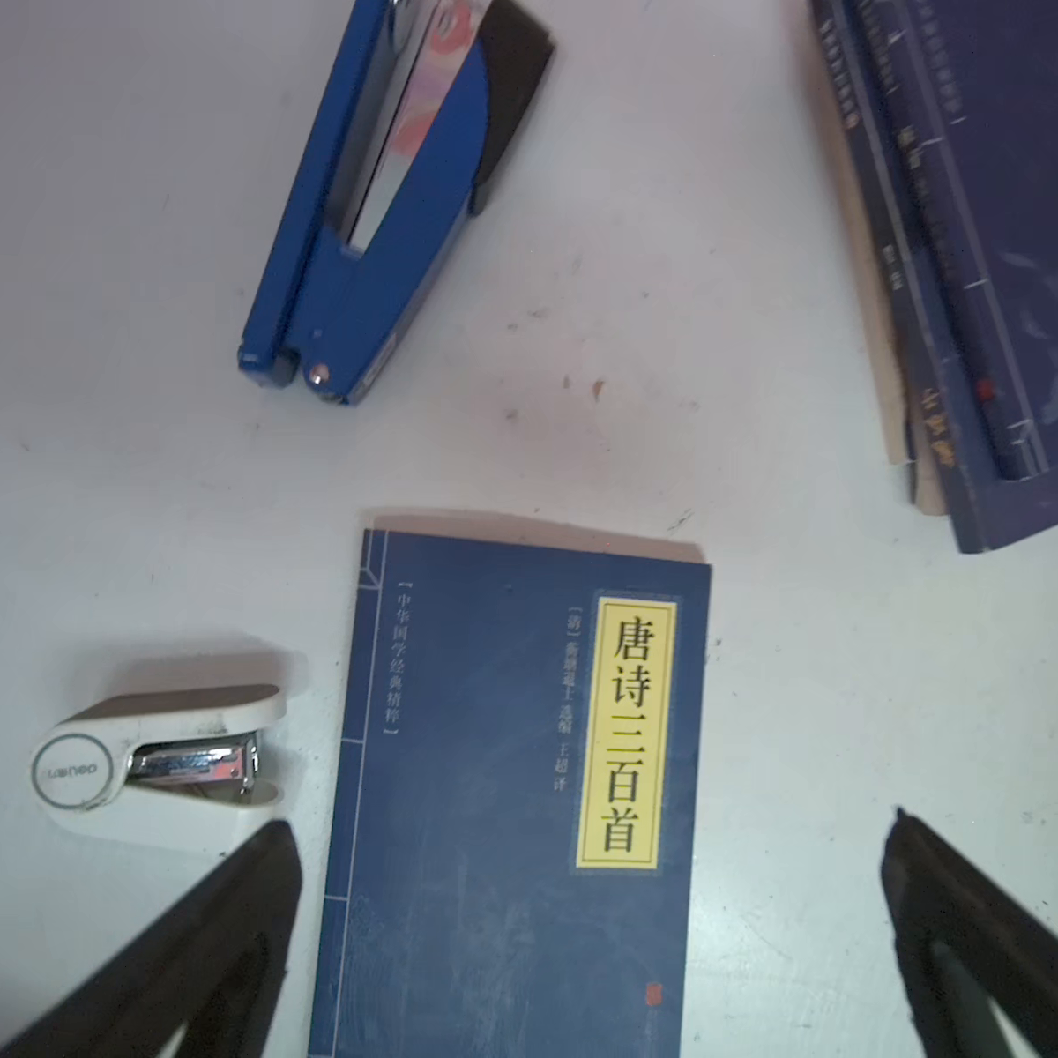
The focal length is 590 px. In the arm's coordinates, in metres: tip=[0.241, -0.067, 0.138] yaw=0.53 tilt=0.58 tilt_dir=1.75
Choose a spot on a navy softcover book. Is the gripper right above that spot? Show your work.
Navy softcover book: pixel (520, 729)
Spot straight below the gripper: (511, 692)
Gap right in the image ≈ 0.003 m
Gap up in the image ≈ -0.012 m
Image right, in the arm's axes = (cos(yaw), sin(yaw)) = (cos(0.53), sin(0.53)) = (0.863, 0.506)
Image up, in the arm's axes = (-sin(yaw), cos(yaw)) = (-0.506, 0.863)
Move = gap right × image right + gap up × image up = 0.003 × (0.863, 0.506) + (-0.012) × (-0.506, 0.863) = (0.009, -0.009) m
Goal = tip + move = (0.241, -0.067) + (0.009, -0.009) = (0.250, -0.076) m
Length of the move = √(0.009² + (-0.009)²) = 0.013 m
Lined up (within 0.02 m)? 0.013 < 0.02, so yes
